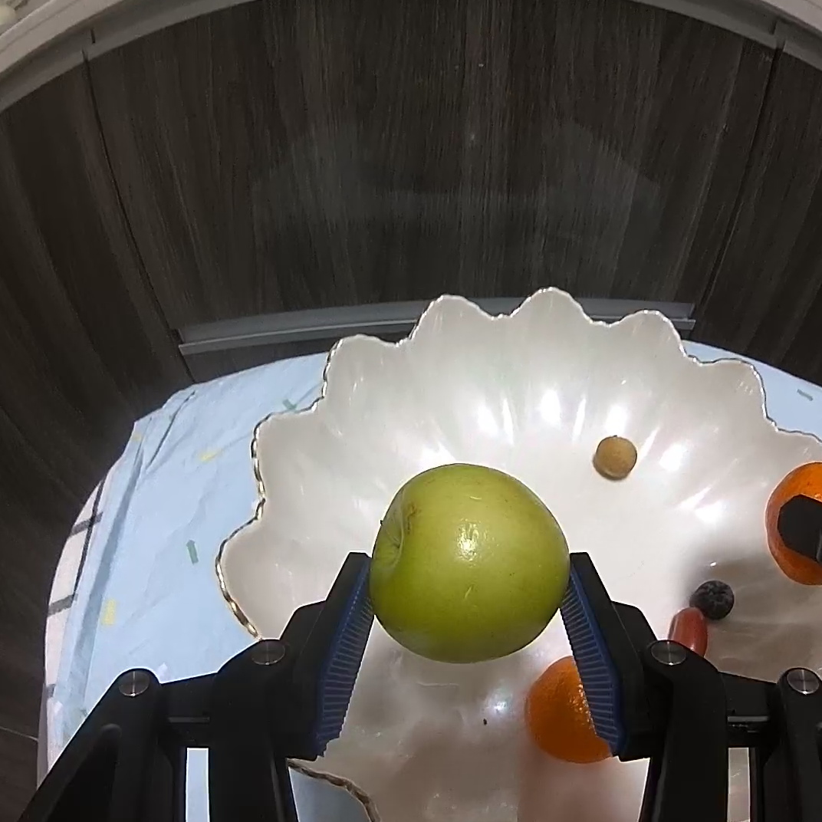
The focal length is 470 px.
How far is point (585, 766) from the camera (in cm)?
16.2
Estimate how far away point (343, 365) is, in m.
0.225
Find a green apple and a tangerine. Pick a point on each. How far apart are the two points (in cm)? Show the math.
Green apple: pixel (470, 564), depth ≈ 9.2 cm
Tangerine: pixel (555, 713), depth ≈ 15.4 cm
Offset across the image ≈ 8.3 cm
Depth offset = 15.4 − 9.2 = 6.2 cm
Straight-line distance = √(offset across the image² + depth offset²) = √(8.3² + 6.2²) = 10.4 cm
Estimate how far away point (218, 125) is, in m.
0.278
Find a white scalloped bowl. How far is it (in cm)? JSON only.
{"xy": [444, 768], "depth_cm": 15.5}
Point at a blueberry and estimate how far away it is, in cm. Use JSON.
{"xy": [712, 599], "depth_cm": 20.1}
